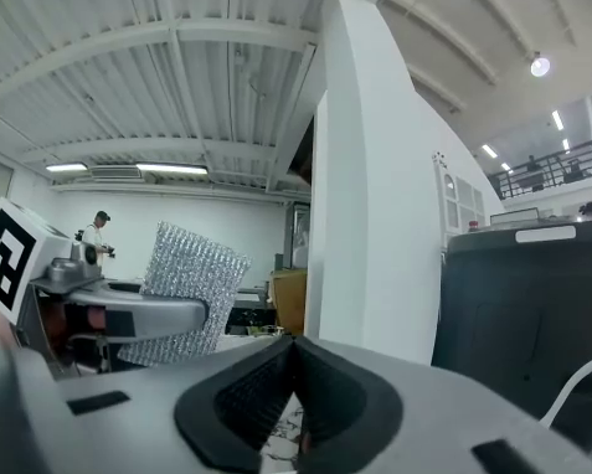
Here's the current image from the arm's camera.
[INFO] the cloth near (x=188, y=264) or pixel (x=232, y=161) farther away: Pixel (x=232, y=161)
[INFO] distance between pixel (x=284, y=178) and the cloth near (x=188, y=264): 3.45 m
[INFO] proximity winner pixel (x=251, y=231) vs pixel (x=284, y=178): Pixel (x=284, y=178)
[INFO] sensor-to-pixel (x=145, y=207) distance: 3.57 m
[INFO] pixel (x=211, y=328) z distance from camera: 0.14 m
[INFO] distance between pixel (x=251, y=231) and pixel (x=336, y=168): 3.75 m
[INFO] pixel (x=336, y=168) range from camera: 0.52 m
